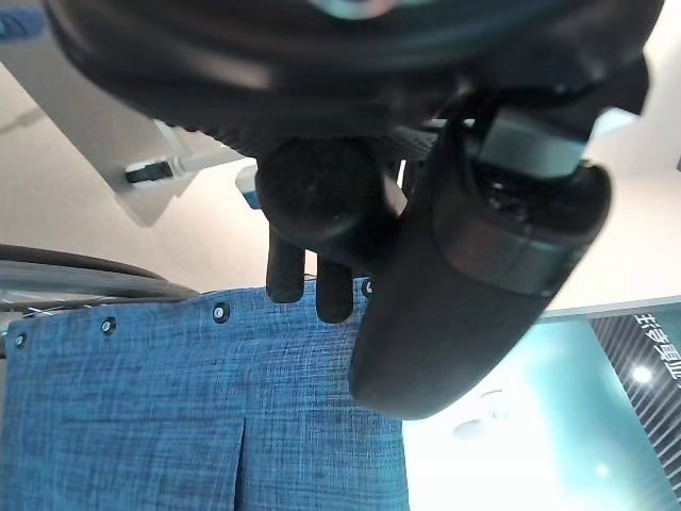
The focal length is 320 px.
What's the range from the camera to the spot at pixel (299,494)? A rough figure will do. 0.19 meters
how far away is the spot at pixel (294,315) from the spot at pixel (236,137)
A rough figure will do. 0.16 meters
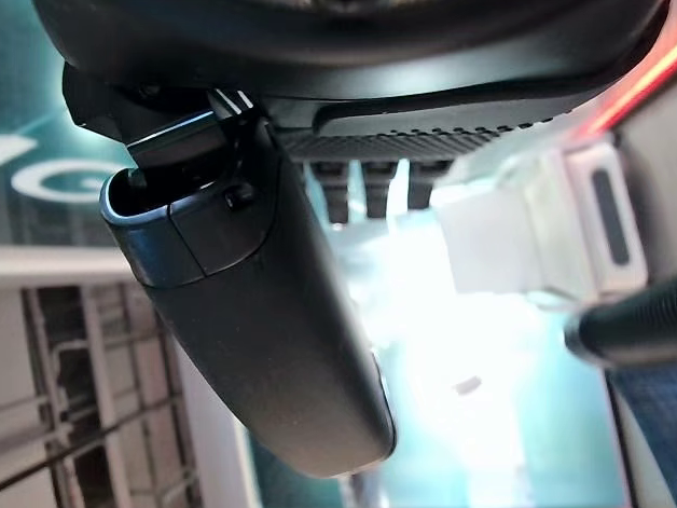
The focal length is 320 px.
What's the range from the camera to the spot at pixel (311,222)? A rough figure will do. 0.06 meters
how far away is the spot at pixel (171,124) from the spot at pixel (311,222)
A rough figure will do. 0.03 meters
